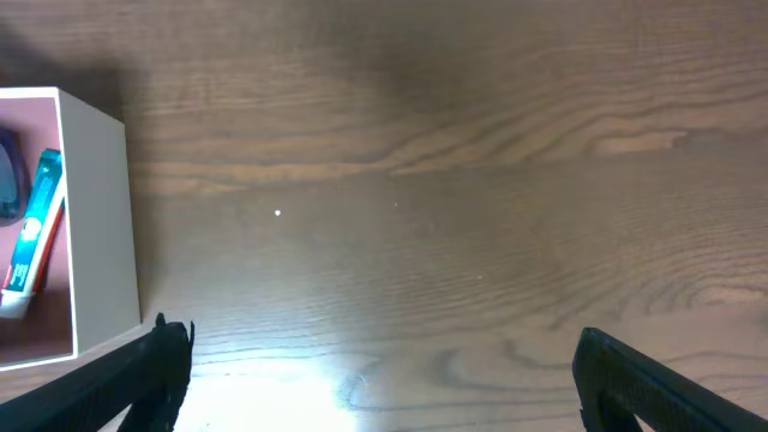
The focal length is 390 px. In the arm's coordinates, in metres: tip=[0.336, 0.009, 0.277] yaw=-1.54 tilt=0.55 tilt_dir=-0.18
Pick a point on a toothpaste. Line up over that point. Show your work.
Toothpaste: pixel (25, 276)
Spot straight below the gripper: (344, 280)
Offset right in the picture ≈ -0.267 m
Offset up in the picture ≈ 0.004 m
Picture right, in the arm's axes = (cos(yaw), sin(yaw)) = (cos(-1.54), sin(-1.54)) = (0.031, -1.000)
Picture up, in the arm's axes = (-sin(yaw), cos(yaw)) = (1.000, 0.031)
Move = offset right × picture right + offset up × picture up = -0.267 × (0.031, -1.000) + 0.004 × (1.000, 0.031) = (-0.004, 0.267) m
Target = tip + move = (0.336, 0.009) + (-0.004, 0.267) = (0.332, 0.276) m
Length of the move = √((-0.004)² + 0.267²) = 0.267 m
Lined up already (within 0.02 m)? 0.267 ≥ 0.02, so no
